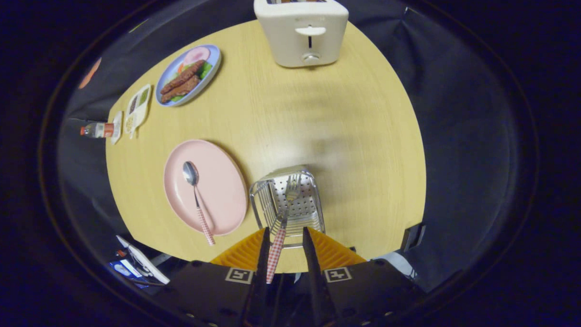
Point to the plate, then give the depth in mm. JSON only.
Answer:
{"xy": [225, 189], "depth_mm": 265}

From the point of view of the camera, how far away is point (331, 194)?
254 millimetres

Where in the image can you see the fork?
[282,222]

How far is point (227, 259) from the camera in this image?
0.258 feet

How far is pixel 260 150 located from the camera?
0.261 meters

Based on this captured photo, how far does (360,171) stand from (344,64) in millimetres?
256

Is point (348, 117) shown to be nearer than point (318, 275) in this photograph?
No

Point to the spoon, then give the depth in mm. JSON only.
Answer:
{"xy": [197, 199], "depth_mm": 271}

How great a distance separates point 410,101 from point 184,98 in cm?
48.7

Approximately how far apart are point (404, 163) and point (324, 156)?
6.66 inches

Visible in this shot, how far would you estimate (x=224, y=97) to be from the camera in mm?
262

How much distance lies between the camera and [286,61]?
0.708 feet

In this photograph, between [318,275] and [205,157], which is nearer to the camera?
[318,275]

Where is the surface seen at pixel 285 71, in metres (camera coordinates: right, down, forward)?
(-0.009, -0.207, 0.252)

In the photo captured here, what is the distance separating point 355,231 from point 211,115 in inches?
15.12

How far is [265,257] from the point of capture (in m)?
0.090

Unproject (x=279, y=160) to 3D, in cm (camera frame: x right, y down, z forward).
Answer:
(-1.8, -0.6, 25.9)

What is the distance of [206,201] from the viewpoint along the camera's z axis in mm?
271

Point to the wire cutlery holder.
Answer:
(304,206)

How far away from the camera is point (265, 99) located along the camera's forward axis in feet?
0.846
